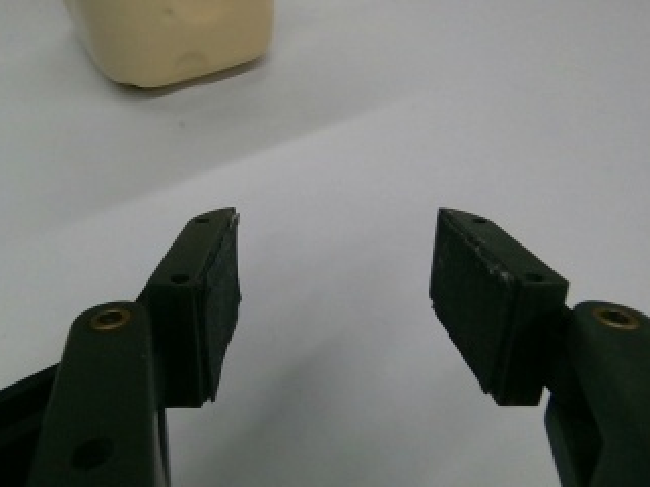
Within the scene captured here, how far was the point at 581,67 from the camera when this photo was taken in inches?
9.80

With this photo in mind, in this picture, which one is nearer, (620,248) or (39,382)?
(39,382)

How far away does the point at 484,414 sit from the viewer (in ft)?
0.431

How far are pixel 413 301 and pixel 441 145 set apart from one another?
82mm

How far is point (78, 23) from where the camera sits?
175mm

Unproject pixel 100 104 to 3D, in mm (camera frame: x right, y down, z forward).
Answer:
(-96, -59, 183)

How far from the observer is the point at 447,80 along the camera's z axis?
0.741 ft

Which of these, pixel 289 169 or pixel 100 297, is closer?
pixel 100 297

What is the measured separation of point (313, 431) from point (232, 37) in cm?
16.3

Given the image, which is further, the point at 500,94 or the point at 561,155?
the point at 500,94

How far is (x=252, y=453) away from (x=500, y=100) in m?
0.197

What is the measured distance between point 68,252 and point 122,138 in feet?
0.182

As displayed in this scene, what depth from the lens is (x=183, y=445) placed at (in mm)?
115

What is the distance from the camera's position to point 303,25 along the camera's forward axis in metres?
0.238

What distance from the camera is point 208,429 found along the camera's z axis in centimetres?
11.8

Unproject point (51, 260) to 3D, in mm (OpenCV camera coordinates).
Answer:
(-89, 6, 139)

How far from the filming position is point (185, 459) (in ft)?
0.371

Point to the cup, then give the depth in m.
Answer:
(171, 37), 0.174 m
